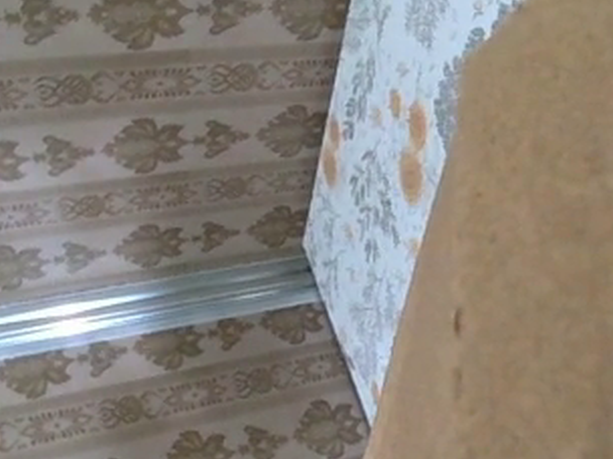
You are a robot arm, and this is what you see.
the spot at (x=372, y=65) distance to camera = 0.603 m
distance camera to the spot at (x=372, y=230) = 0.656 m
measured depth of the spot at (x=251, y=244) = 0.875 m
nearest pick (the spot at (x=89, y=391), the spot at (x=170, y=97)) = the spot at (x=170, y=97)
